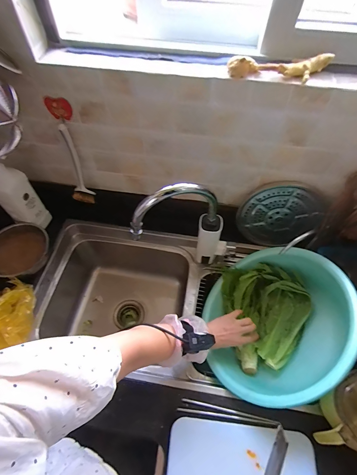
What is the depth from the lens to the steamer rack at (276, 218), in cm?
75.0
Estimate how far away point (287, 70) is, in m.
0.477
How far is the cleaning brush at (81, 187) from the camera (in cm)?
71.6
